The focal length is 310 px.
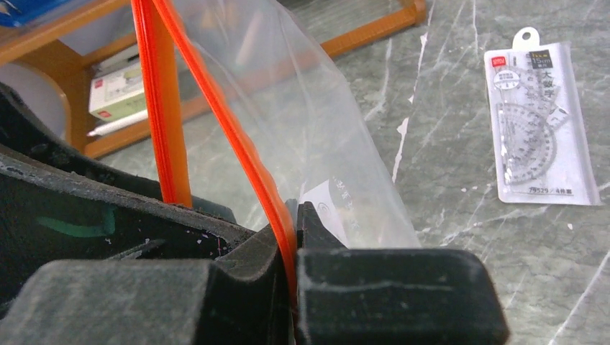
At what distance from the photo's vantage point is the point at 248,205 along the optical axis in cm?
36.6

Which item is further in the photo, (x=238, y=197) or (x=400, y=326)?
(x=238, y=197)

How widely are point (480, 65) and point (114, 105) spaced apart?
448 mm

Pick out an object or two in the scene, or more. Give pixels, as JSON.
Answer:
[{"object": "clear zip-top bag", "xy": [302, 136]}]

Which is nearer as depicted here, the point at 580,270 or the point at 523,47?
the point at 580,270

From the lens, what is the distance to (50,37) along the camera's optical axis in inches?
11.99

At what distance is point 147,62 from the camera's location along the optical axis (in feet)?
0.314

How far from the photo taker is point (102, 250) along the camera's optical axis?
87 mm

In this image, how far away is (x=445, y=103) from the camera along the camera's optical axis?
345mm

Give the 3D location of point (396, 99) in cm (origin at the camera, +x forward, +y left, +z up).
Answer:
(36.2, -10.0, 8.3)

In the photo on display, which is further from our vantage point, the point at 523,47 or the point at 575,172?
the point at 523,47

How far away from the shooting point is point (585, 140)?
29.8cm

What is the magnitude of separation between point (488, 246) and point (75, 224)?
31.7 centimetres

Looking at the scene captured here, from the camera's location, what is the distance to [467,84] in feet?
1.134

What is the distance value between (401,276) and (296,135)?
0.347 meters

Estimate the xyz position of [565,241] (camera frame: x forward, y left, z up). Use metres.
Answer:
(0.278, -0.229, -0.064)

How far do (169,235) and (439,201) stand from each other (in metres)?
0.282

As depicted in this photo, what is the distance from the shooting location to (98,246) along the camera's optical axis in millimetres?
86
